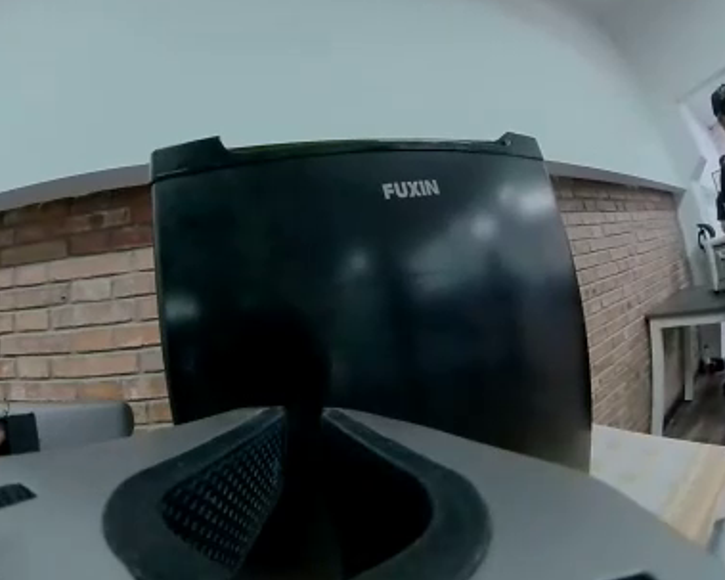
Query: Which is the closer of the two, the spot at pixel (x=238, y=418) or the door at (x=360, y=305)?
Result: the spot at pixel (x=238, y=418)
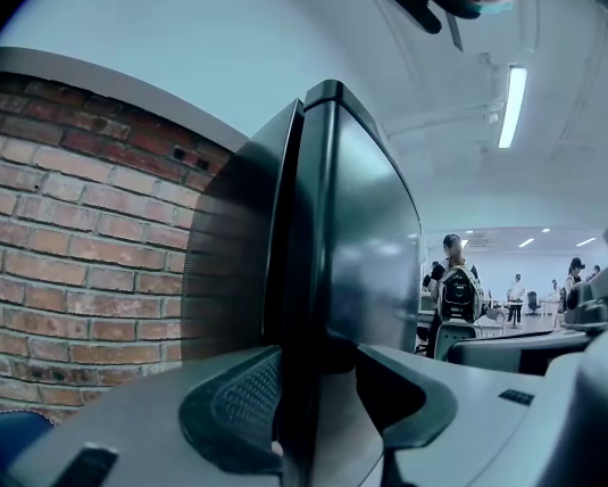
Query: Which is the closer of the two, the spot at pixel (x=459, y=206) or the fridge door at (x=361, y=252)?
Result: the fridge door at (x=361, y=252)
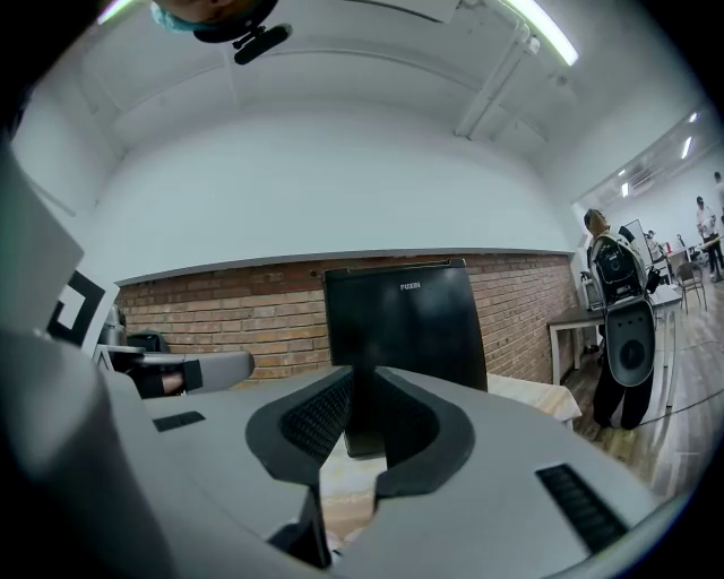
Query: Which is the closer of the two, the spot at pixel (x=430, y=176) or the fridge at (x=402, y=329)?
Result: the fridge at (x=402, y=329)
